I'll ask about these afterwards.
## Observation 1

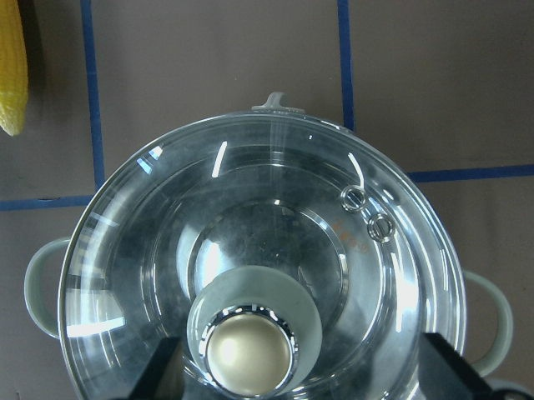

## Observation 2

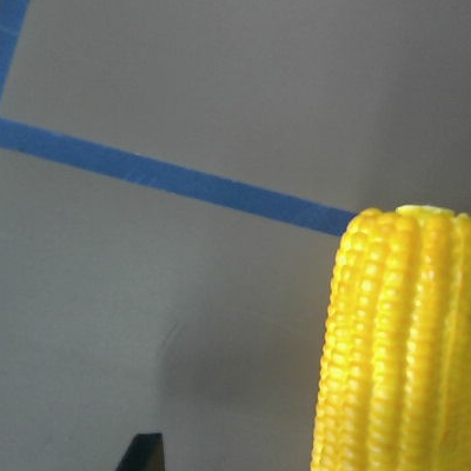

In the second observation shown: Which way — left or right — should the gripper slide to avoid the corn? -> left
